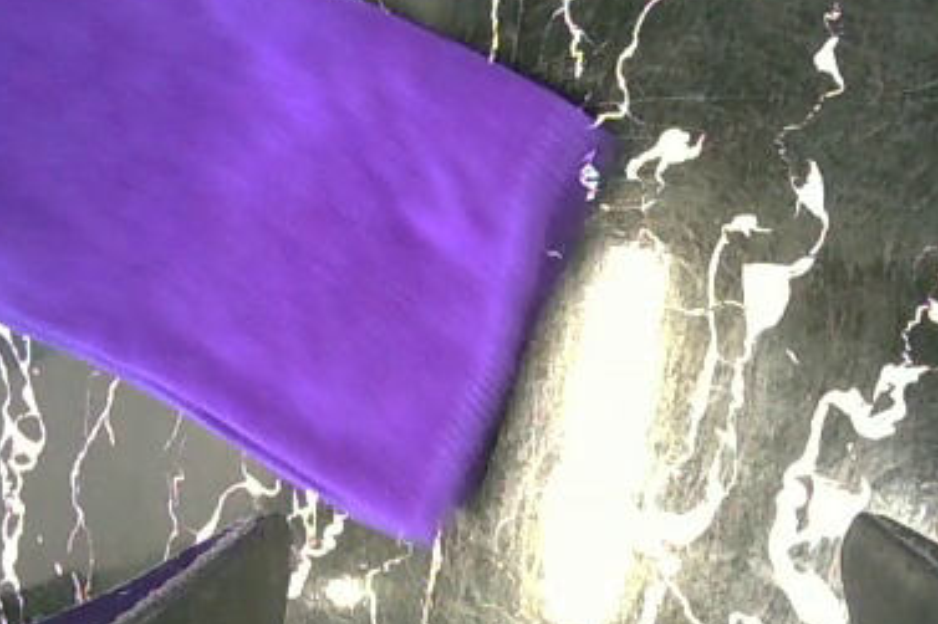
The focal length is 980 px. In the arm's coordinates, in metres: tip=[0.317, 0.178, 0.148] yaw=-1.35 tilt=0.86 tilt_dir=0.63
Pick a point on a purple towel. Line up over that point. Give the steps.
Purple towel: pixel (157, 152)
Where the gripper would land: (777, 433)
Error right in the picture: about -0.179 m
Error up in the picture: about 0.084 m
Picture right, in the arm's axes = (cos(yaw), sin(yaw)) = (cos(-1.35), sin(-1.35)) = (0.219, -0.976)
Picture up, in the arm's axes = (-sin(yaw), cos(yaw)) = (0.976, 0.219)
Move = error right * picture right + error up * picture up = -0.179 * (0.219, -0.976) + 0.084 * (0.976, 0.219) = (0.043, 0.193) m
Goal = tip + move = (0.317, 0.178) + (0.043, 0.193) = (0.360, 0.371) m
Distance to move = sqrt(0.043^2 + 0.193^2) = 0.198 m
Lined up to begin with (within 0.02 m)? 0.198 >= 0.02, so no
